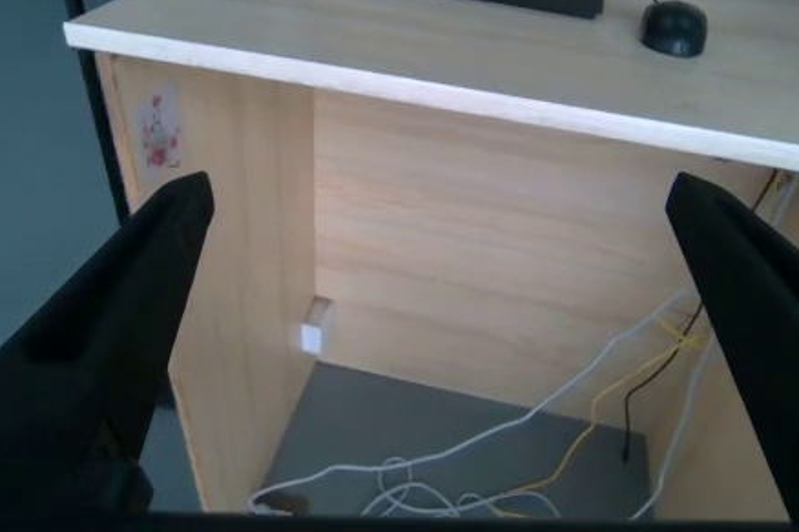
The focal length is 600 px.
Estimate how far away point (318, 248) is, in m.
1.180
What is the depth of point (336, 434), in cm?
122.7
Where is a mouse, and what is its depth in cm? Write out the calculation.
Location: (675, 22)
Edges: (643, 22), (706, 34)
Apparent span = √((706 - 643)² + (34 - 22)²) = 64 px
Actual span ≈ 5.3 cm
Distance = focal length · actual span / apparent span = 600 · 5.3 / 64 = 49.7 cm
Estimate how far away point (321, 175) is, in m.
1.078
